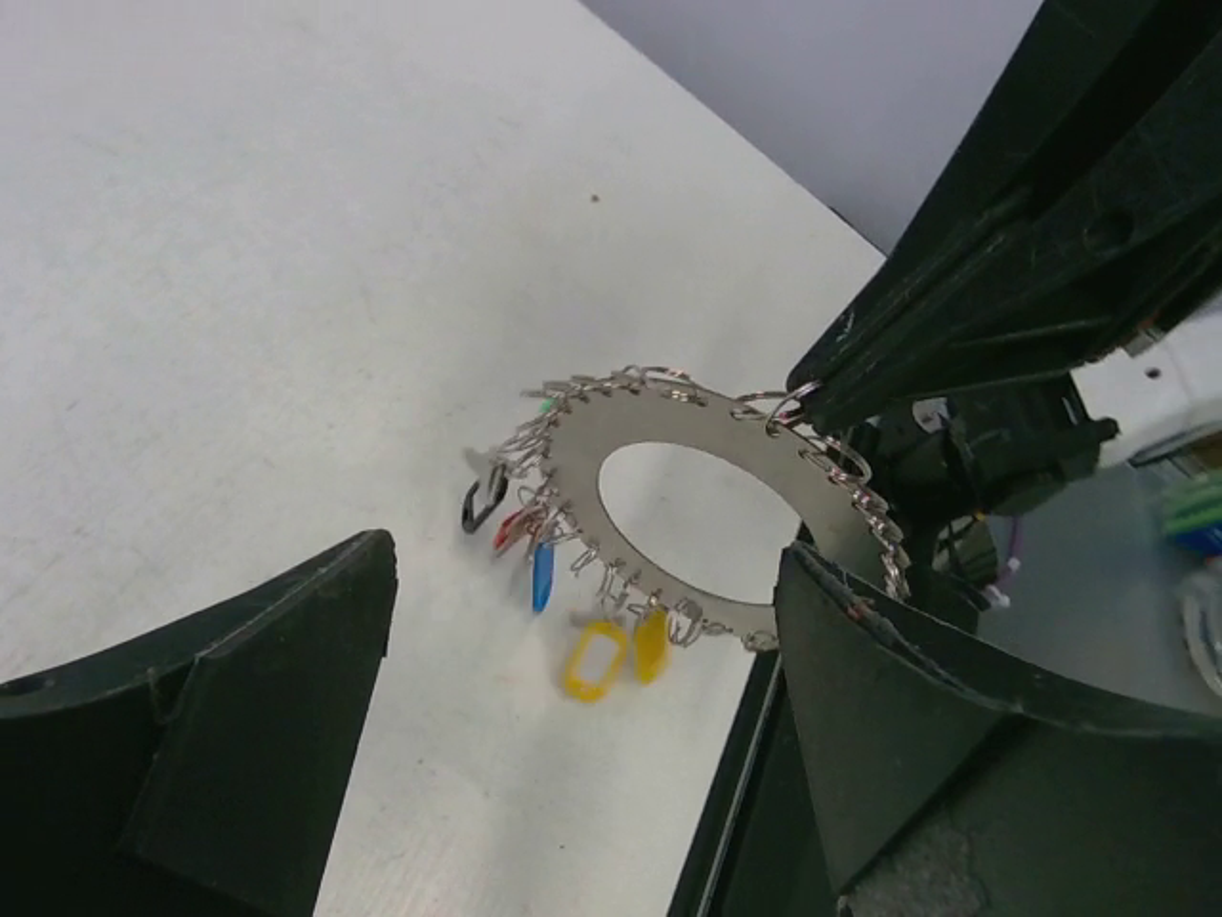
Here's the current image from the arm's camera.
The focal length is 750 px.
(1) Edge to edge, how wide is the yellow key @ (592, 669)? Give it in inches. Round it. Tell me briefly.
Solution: To grasp the yellow key @ (592, 669), the gripper must open about 1 in.
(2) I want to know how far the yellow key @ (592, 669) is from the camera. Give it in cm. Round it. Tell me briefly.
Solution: The camera is separated from the yellow key @ (592, 669) by 39 cm.
